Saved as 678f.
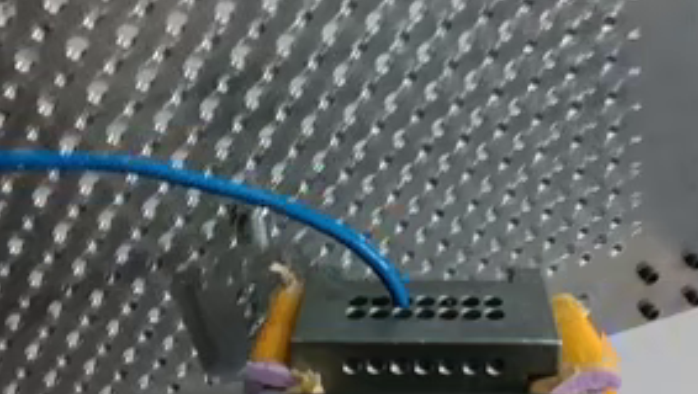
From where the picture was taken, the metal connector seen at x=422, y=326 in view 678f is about 11.3cm away.
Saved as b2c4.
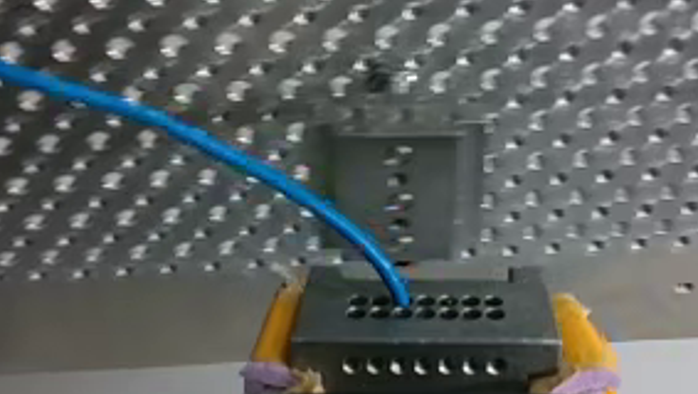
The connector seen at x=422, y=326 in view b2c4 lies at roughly 11.3cm from the camera.
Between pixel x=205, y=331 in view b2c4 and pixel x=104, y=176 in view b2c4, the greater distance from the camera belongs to pixel x=205, y=331 in view b2c4.
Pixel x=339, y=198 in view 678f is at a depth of 36.6cm.
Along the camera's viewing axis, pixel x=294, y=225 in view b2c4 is 33.6cm out.
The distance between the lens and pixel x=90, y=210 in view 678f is 34.5cm.
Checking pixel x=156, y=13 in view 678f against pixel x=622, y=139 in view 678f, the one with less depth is pixel x=156, y=13 in view 678f.
